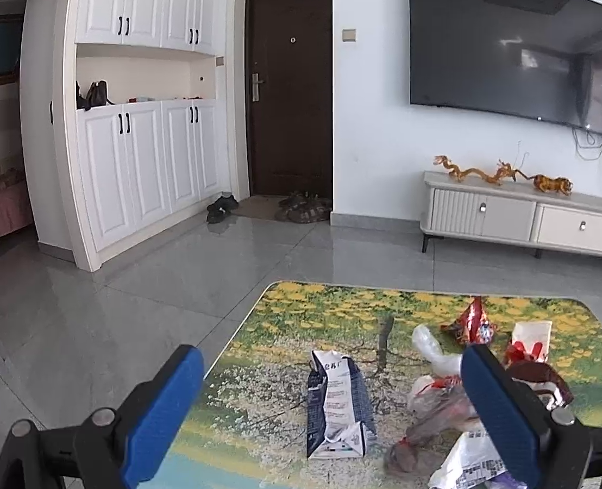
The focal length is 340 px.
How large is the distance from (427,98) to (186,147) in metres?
1.749

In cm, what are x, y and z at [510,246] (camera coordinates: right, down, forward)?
(129.4, 0.6, 178.0)

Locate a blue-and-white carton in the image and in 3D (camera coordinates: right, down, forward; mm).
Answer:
[337,404], at (35, 167, 319)

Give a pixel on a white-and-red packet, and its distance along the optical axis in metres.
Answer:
(529, 342), 0.358 metres

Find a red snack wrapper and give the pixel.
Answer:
[470,323]

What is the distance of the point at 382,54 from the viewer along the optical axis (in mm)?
1726

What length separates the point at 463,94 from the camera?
1.580 m

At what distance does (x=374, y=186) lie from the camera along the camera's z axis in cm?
204.4

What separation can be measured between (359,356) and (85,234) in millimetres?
1835

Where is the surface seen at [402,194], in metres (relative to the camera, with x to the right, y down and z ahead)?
(0.623, -0.314, 1.984)

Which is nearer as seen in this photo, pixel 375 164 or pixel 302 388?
pixel 302 388

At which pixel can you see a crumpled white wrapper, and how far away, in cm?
(467, 468), 20.3 cm

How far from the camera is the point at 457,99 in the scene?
1602 millimetres

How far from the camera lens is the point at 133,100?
2.003 m

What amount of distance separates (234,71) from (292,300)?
2.624m

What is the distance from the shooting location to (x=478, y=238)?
1.623 metres

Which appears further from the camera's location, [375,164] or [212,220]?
[212,220]

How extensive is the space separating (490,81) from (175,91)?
2.323 metres

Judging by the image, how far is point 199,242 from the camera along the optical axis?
6.902 feet

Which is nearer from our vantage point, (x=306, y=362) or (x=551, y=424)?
(x=551, y=424)

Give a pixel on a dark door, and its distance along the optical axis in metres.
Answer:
[288,92], 2.618 metres

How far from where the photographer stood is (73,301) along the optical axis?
144.0 cm
